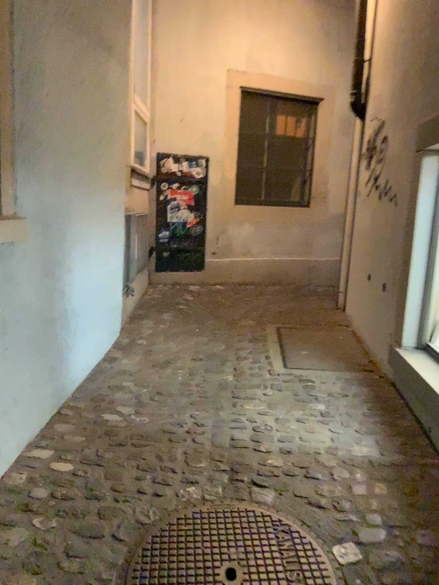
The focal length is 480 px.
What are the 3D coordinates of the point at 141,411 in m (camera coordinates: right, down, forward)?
(-0.41, 0.67, 2.59)

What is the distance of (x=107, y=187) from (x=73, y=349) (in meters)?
1.09

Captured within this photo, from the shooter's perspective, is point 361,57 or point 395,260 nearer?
point 395,260

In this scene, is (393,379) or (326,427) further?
(393,379)

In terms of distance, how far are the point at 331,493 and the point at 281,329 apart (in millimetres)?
2102

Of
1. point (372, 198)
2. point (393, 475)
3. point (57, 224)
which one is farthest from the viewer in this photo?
point (372, 198)

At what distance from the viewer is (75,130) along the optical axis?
101 inches

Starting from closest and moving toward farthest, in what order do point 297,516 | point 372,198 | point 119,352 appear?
1. point 297,516
2. point 119,352
3. point 372,198

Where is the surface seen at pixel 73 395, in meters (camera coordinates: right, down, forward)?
(-0.81, 0.61, 2.69)

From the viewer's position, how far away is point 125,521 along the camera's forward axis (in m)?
1.80

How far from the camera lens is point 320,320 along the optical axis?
4.29 m

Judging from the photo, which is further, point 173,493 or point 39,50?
point 39,50

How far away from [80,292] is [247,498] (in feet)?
4.86

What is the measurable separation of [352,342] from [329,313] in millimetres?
782

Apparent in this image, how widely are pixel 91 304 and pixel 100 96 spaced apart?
127 cm

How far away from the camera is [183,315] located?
4.34m

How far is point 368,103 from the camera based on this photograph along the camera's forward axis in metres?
3.76

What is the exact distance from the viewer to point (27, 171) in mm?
2049

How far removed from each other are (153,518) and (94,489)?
0.96ft

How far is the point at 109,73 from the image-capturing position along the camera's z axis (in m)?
3.09

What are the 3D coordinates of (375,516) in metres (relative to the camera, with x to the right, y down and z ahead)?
(0.60, 0.88, 1.84)

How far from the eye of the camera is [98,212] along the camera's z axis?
9.89 feet

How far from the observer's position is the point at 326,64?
14.6 feet
